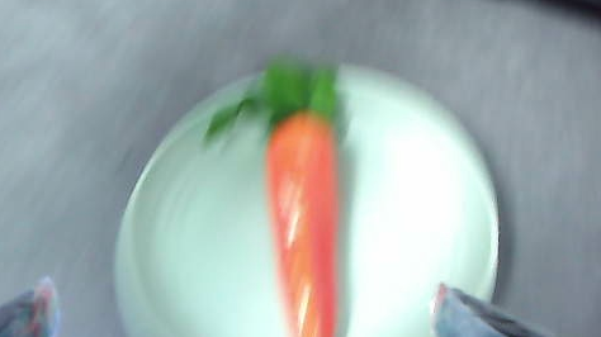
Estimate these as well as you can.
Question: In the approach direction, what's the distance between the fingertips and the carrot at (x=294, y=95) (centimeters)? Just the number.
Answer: 21.5

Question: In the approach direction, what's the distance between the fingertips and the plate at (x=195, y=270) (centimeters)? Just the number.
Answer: 17.5

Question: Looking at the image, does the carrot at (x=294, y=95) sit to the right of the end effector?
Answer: yes

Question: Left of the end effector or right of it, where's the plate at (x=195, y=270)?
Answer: left

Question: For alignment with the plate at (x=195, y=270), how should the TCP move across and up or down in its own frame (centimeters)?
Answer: 2.9 left / 9.0 down

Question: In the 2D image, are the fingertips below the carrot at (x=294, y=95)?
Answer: yes

